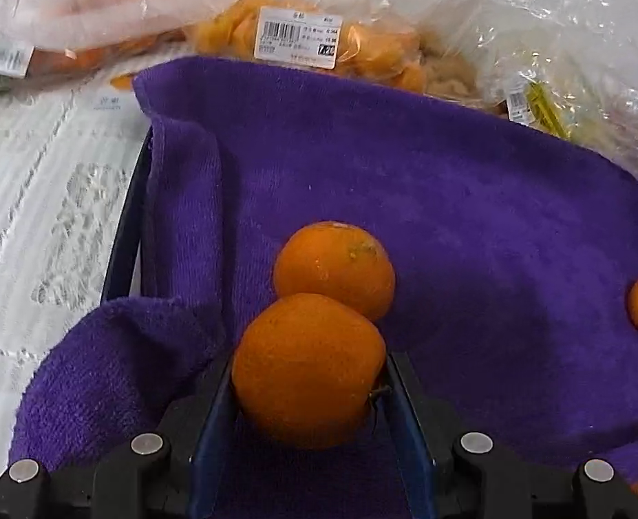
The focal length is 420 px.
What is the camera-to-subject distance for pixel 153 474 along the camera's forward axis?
0.234 feet

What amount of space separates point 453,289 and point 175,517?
0.150 metres

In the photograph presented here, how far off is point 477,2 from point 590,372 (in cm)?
22.6

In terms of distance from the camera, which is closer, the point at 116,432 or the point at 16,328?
the point at 116,432

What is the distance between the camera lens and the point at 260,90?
0.197 m

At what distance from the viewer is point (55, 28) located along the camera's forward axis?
6.66 inches

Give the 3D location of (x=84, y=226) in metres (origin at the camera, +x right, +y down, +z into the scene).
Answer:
(-0.097, -0.013, 0.157)

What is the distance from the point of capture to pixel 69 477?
67 millimetres

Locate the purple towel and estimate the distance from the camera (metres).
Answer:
(490, 219), 0.222 metres

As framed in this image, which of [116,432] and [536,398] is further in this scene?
[536,398]

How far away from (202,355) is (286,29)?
21.7 cm

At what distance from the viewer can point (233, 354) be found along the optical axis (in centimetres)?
11.4

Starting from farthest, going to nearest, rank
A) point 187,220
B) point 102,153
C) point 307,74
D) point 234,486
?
point 307,74
point 102,153
point 187,220
point 234,486

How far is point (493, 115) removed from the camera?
9.12 inches

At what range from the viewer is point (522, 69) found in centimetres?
24.0

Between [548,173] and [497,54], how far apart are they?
0.281ft

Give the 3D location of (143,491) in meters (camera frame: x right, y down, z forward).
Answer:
(-0.032, 0.043, 0.065)

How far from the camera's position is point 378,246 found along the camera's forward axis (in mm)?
146
